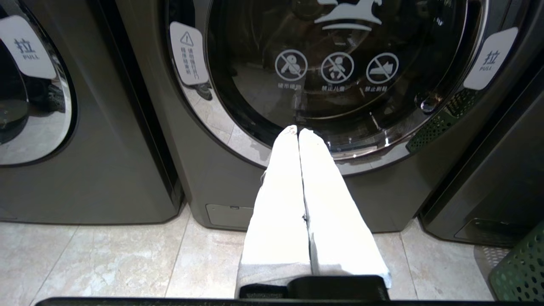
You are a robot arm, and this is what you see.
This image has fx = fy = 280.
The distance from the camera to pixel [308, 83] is 46.5 centimeters.
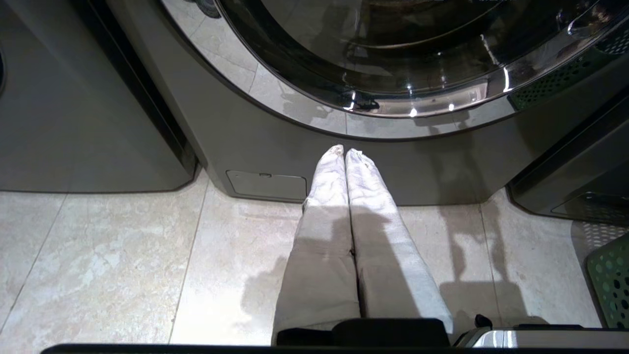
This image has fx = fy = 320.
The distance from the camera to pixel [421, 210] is 76.1 centimeters.
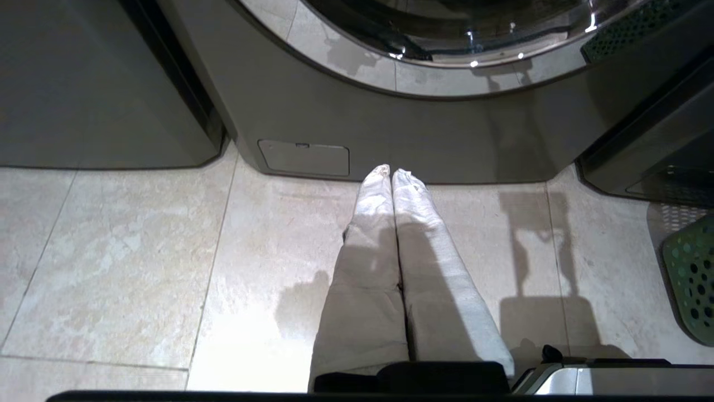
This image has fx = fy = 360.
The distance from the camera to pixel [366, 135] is 58.9 centimeters.
